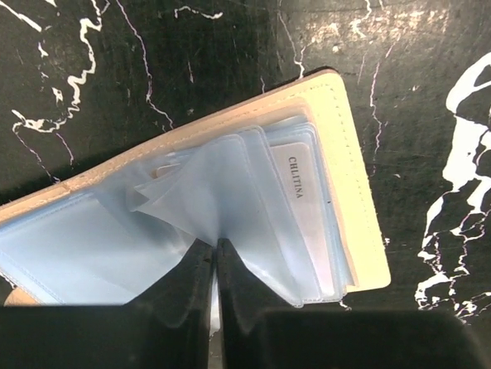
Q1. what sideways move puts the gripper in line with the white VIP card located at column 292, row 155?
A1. 3 cm right, more or less.

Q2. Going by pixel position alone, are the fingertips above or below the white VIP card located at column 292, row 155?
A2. In the photo, the fingertips are below the white VIP card located at column 292, row 155.

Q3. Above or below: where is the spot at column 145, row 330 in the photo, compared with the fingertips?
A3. The spot at column 145, row 330 appears below the fingertips in the photo.

